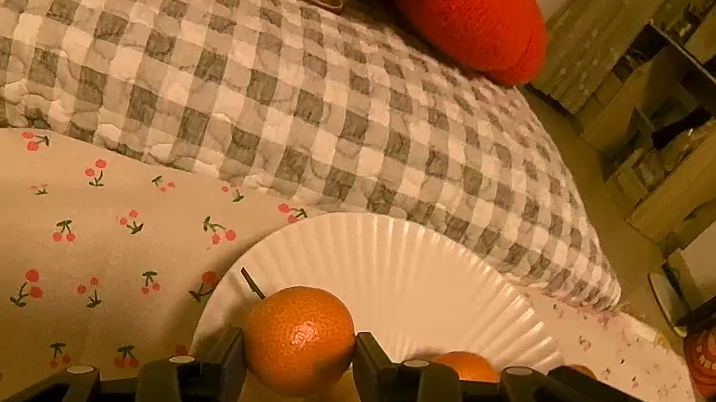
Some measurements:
gripper aperture needed for the dimpled orange tangerine at pixel (300, 332) in inches? -> 1.3 inches
Which is the closer of the two, the dimpled orange tangerine at pixel (300, 332) or the grey checked quilt at pixel (157, 57)? -> the dimpled orange tangerine
